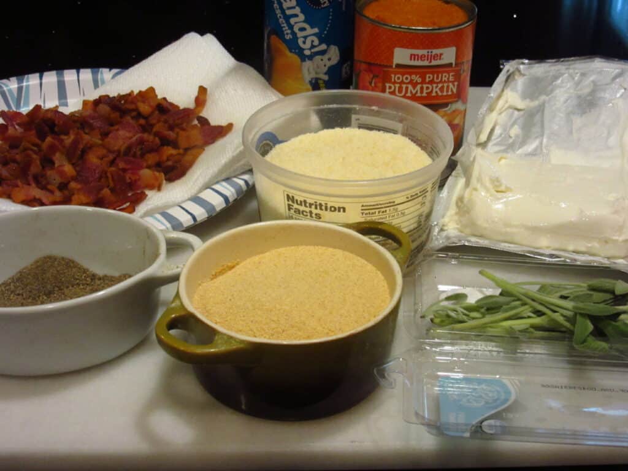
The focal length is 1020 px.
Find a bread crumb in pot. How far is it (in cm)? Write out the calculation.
Pixel: (294, 294)
Edges: (192, 302), (387, 289)
Apparent size = √((387 − 192)² + (302 − 289)²) = 195 px
Physical size ≈ 9.3 cm
Depth = focal length × physical size / apparent size = 1020 × 9.3 / 195 = 48.6 cm
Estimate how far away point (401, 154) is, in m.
0.57
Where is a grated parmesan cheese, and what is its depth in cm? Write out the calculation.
Pixel: (349, 154)
Edges: (268, 154), (430, 159)
Apparent size = √((430 − 268)² + (159 − 154)²) = 162 px
Physical size ≈ 9.2 cm
Depth = focal length × physical size / apparent size = 1020 × 9.2 / 162 = 57.9 cm
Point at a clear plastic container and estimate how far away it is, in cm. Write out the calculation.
Pixel: (348, 195)
Edges: (244, 146), (440, 173)
Apparent size = √((440 − 244)² + (173 − 146)²) = 198 px
Physical size ≈ 10.8 cm
Depth = focal length × physical size / apparent size = 1020 × 10.8 / 198 = 55.6 cm
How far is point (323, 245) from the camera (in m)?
0.52
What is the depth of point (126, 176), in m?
0.61
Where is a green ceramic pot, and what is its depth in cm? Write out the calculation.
Pixel: (279, 360)
Edges: (176, 358), (400, 290)
Apparent size = √((400 − 176)² + (358 − 290)²) = 234 px
Physical size ≈ 10.8 cm
Depth = focal length × physical size / apparent size = 1020 × 10.8 / 234 = 47.1 cm
